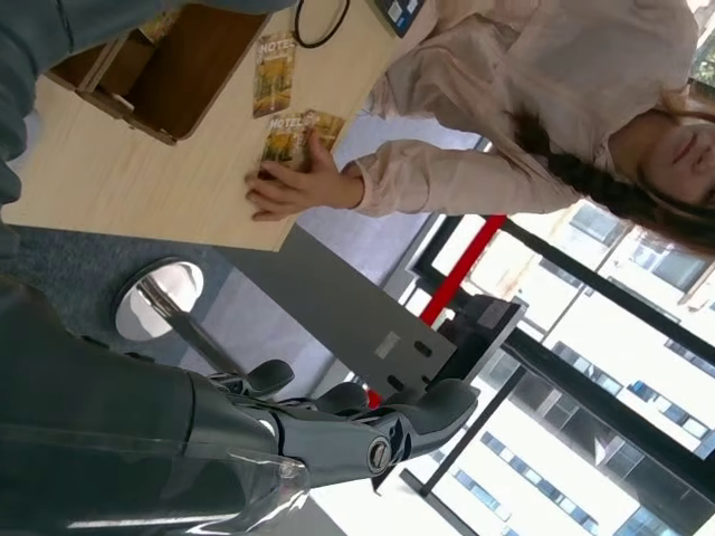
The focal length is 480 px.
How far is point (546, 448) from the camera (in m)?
3.135
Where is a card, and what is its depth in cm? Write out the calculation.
Pixel: (277, 45)
Opposite edges: (271, 113), (277, 34)
Apparent size = √((277 − 271)² + (113 − 34)²) = 79 px
True size ≈ 8.1 cm
Depth = focal length × true size ÷ apparent size = 480 × 8.1 ÷ 79 = 49.2 cm
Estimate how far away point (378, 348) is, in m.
1.149
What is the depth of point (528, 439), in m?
3.183
